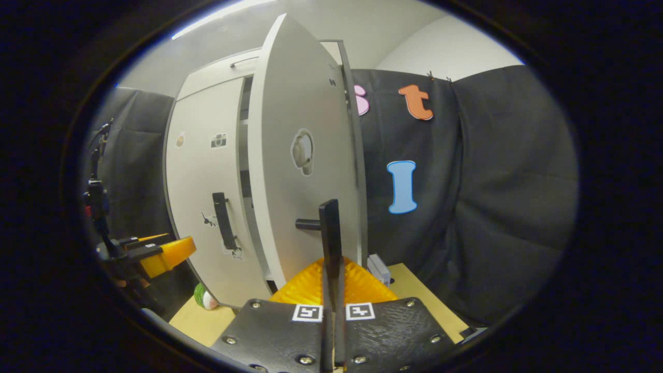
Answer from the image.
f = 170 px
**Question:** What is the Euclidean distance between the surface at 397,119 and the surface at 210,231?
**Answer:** Approx. 0.861 m.

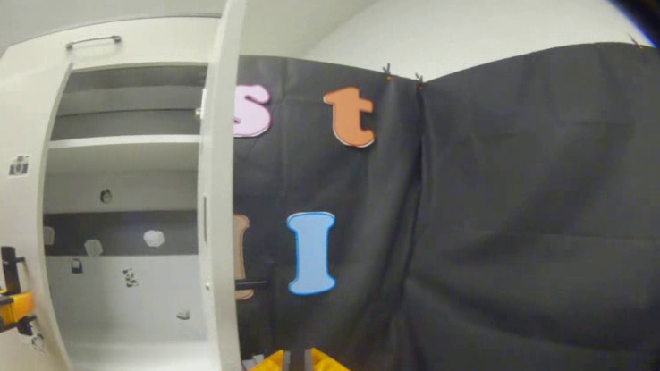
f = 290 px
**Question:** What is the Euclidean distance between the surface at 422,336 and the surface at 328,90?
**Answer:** Approx. 0.986 m.

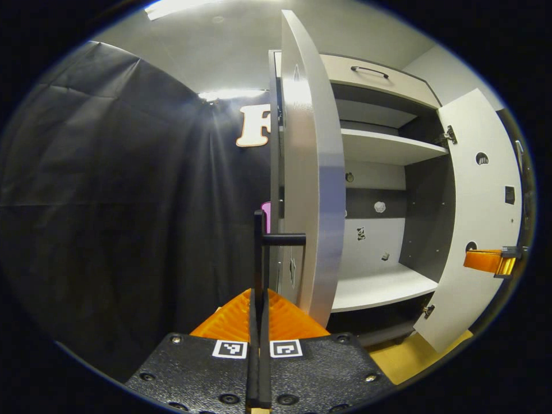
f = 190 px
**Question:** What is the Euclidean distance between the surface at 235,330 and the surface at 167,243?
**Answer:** Approx. 0.633 m.

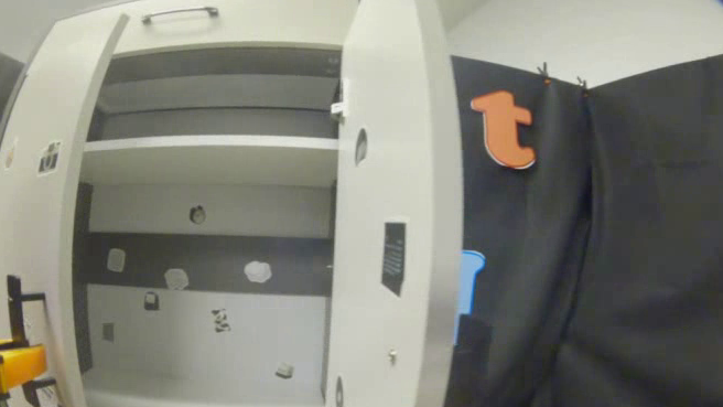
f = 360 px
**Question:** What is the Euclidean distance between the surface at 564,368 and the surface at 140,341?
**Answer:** Approx. 1.038 m.

